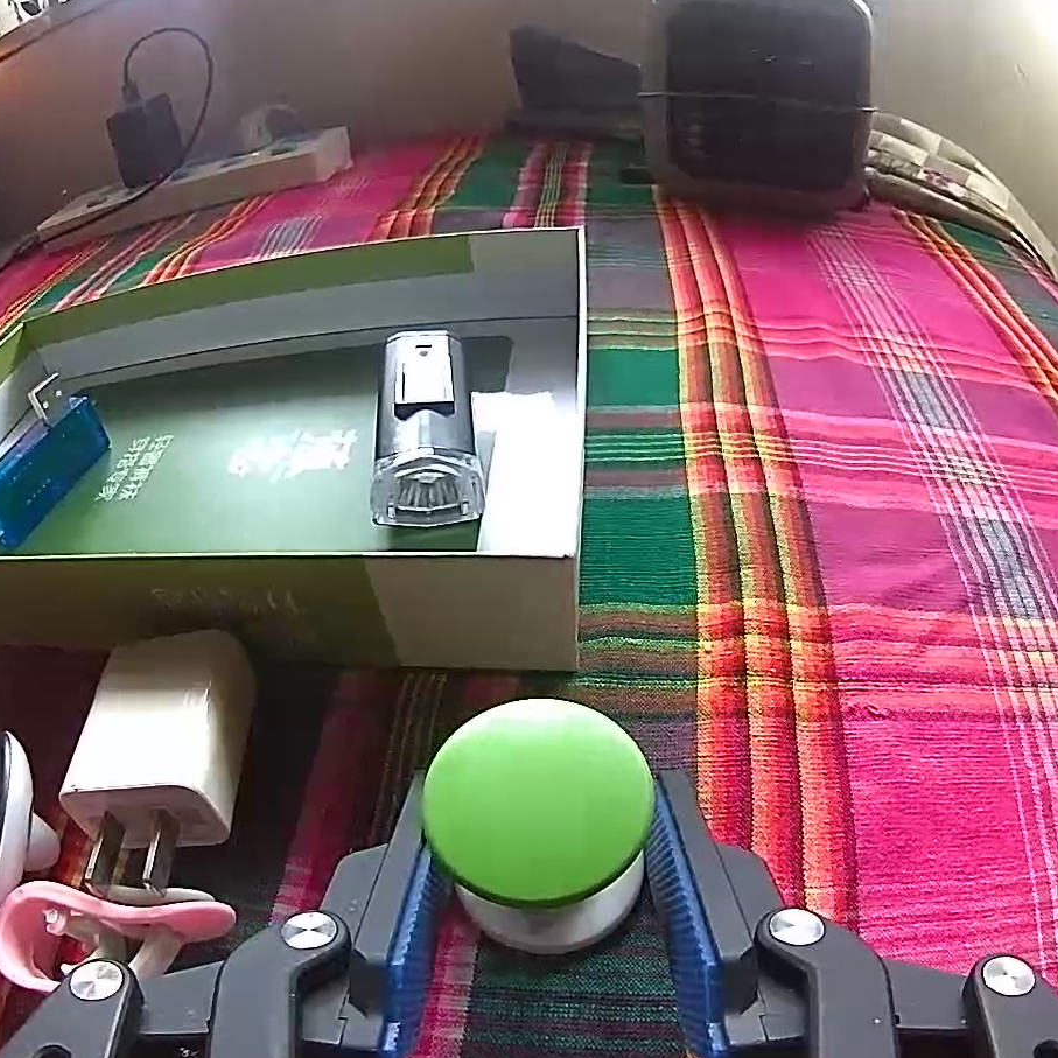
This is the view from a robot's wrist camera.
Should a rope on the open green box located at 198,579 be pulled rightwards to centre it in the frame? -> yes
If you cropped rows off the bottom of the photo one at a time, which of the white plug located at 163,742 or the blue stick located at 41,468 would disappear first? -> the white plug
If a laser pointer held at the white plug located at 163,742 put its dot on the small torch located at 428,445, in which direction across the image was it shining, left or right? -> right
